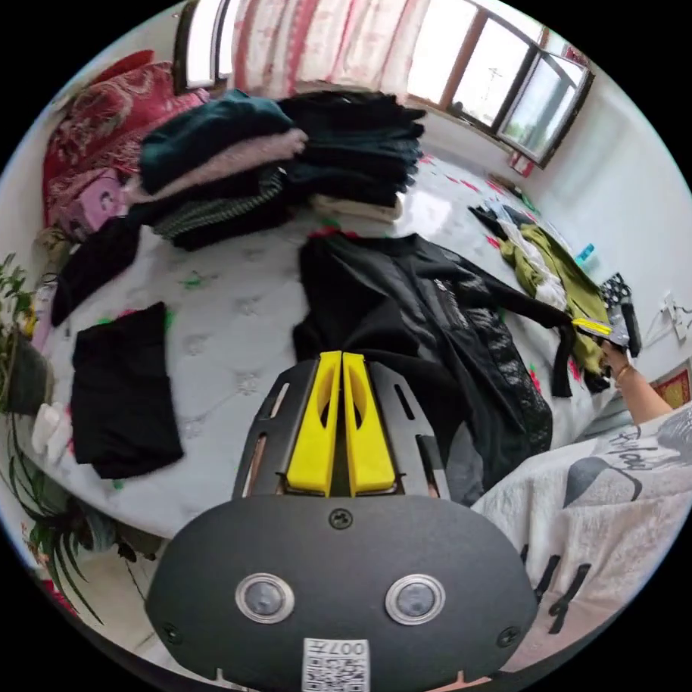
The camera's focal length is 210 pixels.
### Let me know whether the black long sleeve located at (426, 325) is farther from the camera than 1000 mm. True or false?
false

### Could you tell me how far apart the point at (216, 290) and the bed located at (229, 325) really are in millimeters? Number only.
103

